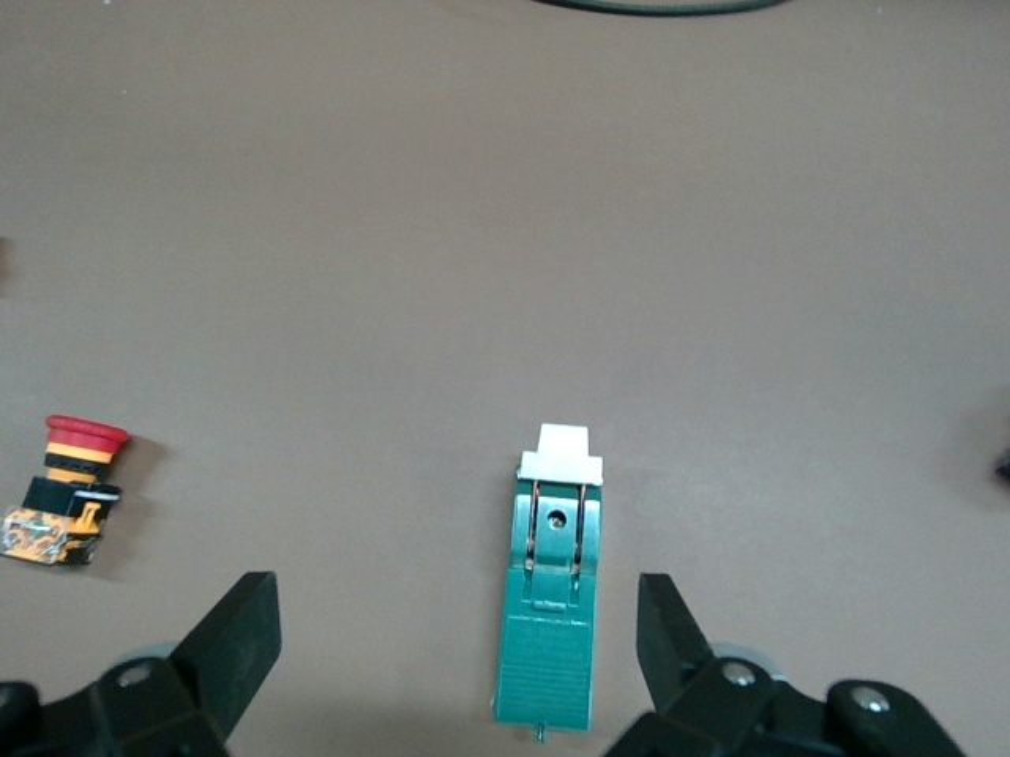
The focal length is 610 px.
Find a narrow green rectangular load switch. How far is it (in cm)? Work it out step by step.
Location: (548, 615)
Opposite edges: (507, 580), (595, 585)
Size in pixels = √((595 - 507)² + (585 - 580)²) = 88 px
True size ≈ 4.1 cm
Distance = focal length · true size / size in pixels = 610 · 4.1 / 88 = 28.4 cm
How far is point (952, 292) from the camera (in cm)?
35.6
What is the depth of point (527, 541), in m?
0.278
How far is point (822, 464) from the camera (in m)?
0.328
